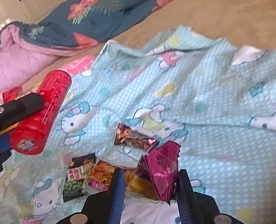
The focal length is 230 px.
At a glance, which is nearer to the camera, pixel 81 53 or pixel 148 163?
pixel 148 163

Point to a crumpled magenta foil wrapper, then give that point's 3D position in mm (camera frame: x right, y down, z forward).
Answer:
[160, 169], at (11, 29, 114)

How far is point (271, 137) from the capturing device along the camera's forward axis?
8.11 inches

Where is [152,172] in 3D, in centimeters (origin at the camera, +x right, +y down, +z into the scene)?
(0.7, 3.1, 11.3)

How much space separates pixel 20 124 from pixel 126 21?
2.618 ft

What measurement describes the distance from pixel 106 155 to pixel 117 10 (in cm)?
73.2

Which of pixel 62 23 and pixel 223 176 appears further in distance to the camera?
pixel 62 23

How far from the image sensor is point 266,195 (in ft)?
0.56

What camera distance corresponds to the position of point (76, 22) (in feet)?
2.98

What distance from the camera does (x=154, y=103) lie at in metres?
0.36

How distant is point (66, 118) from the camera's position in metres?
0.43

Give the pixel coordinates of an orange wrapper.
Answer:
(107, 173)

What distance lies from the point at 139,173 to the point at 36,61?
111.2cm

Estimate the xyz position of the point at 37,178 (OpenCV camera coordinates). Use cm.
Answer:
(-17.5, 11.4, 35.9)

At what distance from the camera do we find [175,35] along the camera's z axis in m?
0.44

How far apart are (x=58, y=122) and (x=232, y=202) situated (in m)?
0.36

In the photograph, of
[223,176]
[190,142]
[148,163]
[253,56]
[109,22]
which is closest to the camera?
[148,163]

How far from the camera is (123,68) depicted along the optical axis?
498mm
